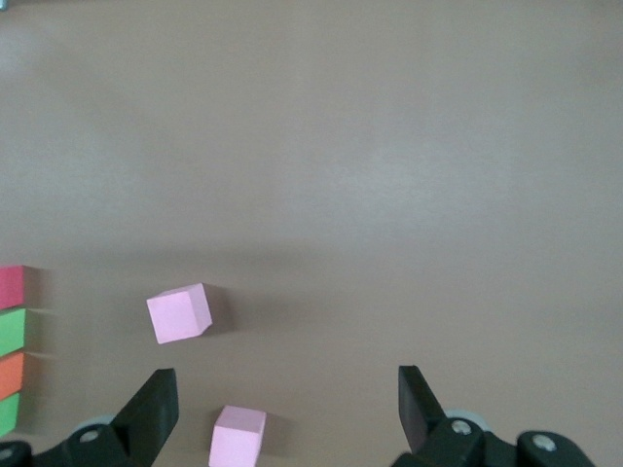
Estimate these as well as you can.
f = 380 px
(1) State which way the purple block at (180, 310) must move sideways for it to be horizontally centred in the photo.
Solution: Right
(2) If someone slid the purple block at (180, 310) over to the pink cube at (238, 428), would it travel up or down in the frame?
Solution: Down
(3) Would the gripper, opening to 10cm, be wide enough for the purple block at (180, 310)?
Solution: Yes
